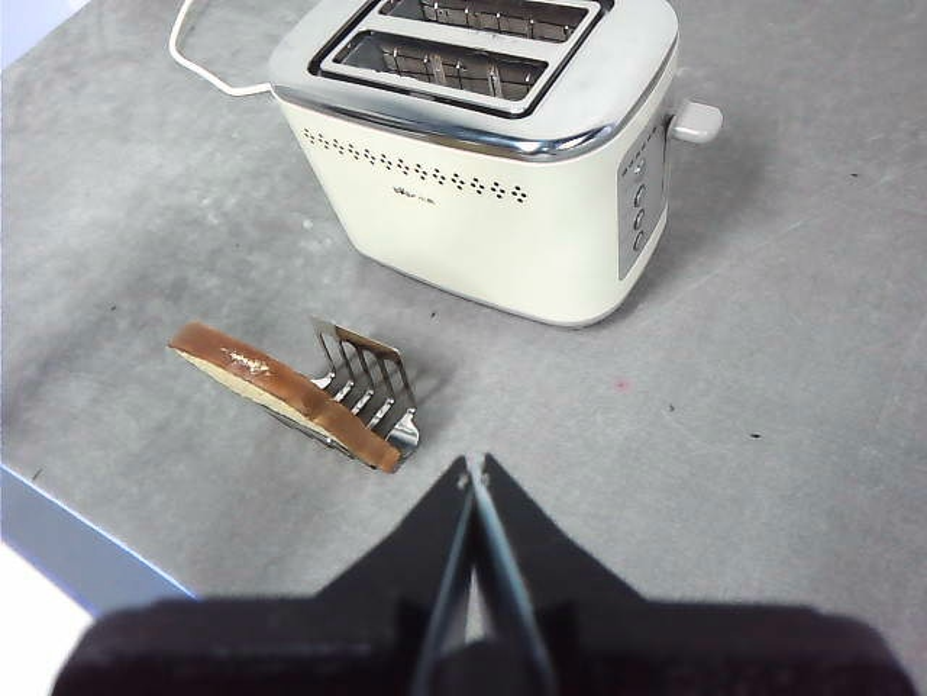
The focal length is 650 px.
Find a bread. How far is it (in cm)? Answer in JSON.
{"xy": [283, 393], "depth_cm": 33.3}
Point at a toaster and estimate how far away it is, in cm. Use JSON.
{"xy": [493, 145], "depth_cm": 35.0}
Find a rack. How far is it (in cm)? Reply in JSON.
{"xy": [370, 380], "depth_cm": 48.7}
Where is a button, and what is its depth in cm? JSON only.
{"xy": [640, 192], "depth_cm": 40.6}
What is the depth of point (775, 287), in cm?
47.5
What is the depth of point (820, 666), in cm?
5.3
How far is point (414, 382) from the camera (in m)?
0.493
